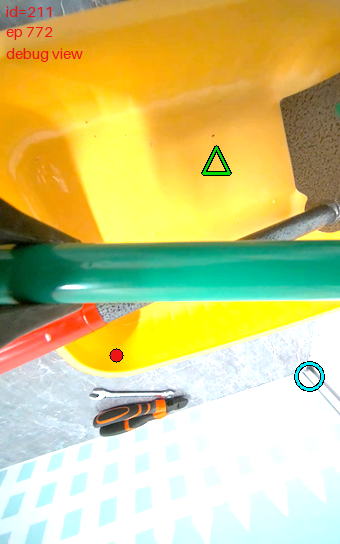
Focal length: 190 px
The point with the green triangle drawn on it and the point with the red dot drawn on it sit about 22.9 cm from each other.
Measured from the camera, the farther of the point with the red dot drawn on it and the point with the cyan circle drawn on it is the point with the cyan circle drawn on it.
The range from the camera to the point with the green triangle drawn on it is 18.8 cm.
